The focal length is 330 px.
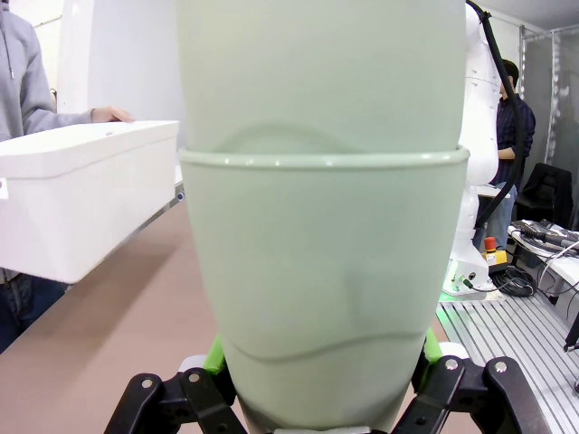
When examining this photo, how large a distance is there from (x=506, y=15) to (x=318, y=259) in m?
4.475

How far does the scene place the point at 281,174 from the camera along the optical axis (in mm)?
61

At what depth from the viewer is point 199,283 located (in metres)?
0.536

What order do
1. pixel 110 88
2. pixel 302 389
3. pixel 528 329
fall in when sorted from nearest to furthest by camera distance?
pixel 302 389
pixel 528 329
pixel 110 88

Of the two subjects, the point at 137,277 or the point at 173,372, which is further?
the point at 137,277

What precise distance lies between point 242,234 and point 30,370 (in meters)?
0.416

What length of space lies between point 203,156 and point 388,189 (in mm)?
39

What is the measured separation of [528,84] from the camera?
290.4cm

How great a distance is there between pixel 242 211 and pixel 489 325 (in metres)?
0.786

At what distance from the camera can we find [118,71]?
184.0 centimetres

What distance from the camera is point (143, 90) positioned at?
219.6 centimetres

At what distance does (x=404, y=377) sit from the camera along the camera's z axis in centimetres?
9.2

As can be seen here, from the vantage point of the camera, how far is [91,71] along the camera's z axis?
1561 mm

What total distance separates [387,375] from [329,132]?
0.229 feet

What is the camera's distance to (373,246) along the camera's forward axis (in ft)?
0.218

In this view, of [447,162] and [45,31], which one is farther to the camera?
[45,31]

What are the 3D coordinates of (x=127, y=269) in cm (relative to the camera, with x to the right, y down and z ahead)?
(-30.3, 8.7, 55.6)

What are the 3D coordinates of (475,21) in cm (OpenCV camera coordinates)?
(39.2, -42.7, 52.2)

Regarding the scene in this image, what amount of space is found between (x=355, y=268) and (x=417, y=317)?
2.8 cm

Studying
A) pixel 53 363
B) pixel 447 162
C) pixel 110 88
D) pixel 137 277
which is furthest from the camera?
pixel 110 88

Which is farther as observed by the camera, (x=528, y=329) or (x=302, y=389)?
(x=528, y=329)

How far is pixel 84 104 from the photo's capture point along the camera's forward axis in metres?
1.591

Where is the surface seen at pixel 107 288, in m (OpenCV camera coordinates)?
(-0.307, 0.110, 0.486)
